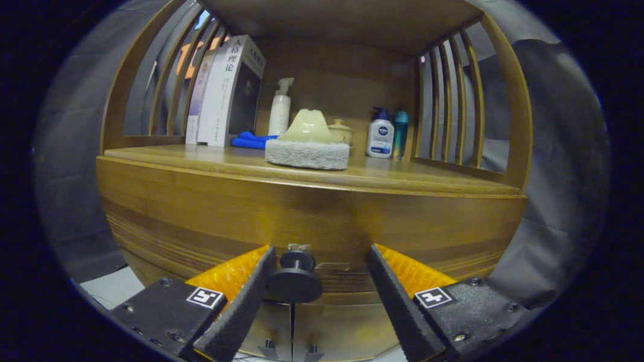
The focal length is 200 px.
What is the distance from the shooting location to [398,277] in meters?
0.10

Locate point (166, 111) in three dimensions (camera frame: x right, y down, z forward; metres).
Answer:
(-0.284, -0.139, 0.243)

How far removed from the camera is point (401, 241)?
14.5 cm

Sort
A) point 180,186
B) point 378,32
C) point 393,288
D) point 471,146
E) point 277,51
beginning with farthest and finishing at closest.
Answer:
point 277,51 → point 378,32 → point 471,146 → point 180,186 → point 393,288

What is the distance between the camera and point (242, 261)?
0.11 m

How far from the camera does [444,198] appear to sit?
0.14m

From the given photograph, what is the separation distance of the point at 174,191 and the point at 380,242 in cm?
17.7

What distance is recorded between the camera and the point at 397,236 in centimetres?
14.3

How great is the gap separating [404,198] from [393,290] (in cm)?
7.8

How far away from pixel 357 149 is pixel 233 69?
0.36 metres

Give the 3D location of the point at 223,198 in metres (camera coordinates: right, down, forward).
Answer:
(-0.074, 0.016, 0.133)

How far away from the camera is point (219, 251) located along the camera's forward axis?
14.2 cm

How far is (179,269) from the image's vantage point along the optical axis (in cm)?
14.7

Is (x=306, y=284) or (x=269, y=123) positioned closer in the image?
(x=306, y=284)

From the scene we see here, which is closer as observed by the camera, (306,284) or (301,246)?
(306,284)

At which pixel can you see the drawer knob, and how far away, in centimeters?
(294, 279), 10.3 centimeters

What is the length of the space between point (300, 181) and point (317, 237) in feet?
0.16

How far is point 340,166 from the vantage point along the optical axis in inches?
6.24
